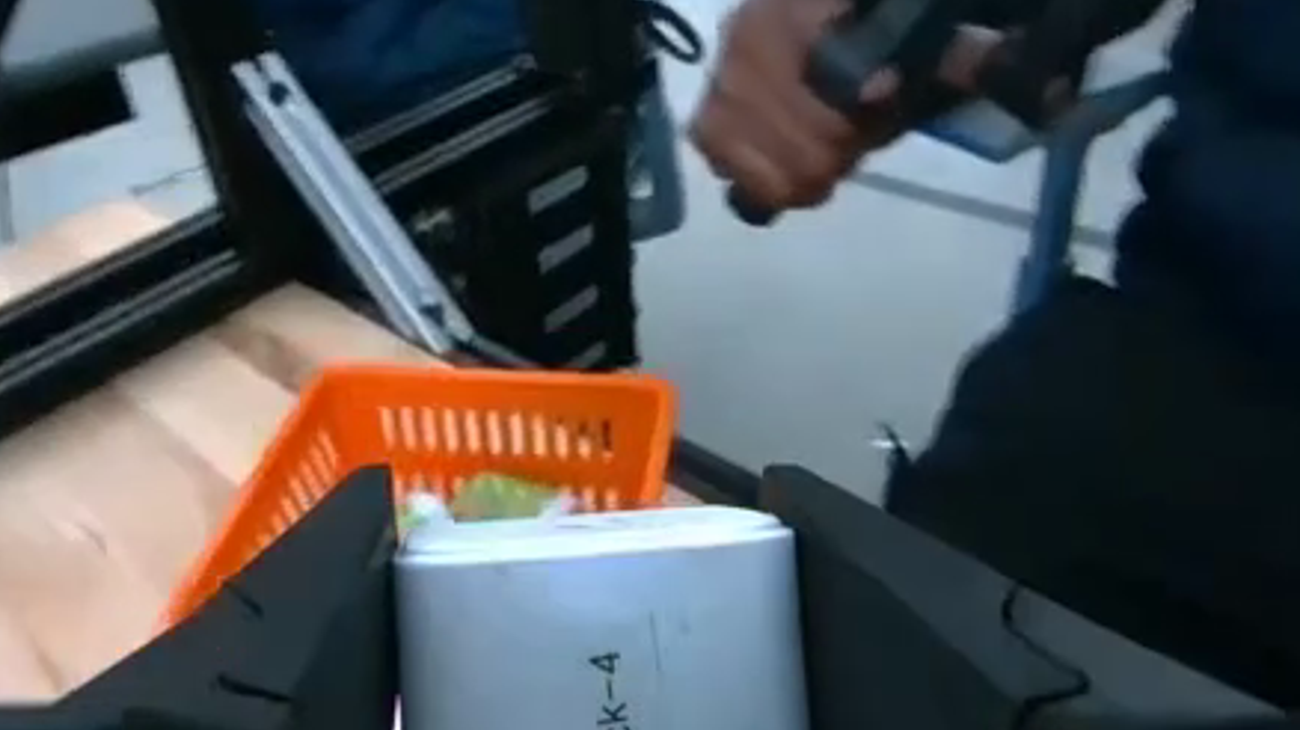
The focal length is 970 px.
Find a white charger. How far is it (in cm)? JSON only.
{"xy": [603, 663], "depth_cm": 8.4}
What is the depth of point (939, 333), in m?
1.401
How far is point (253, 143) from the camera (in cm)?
42.0
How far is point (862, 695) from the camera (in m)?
0.080
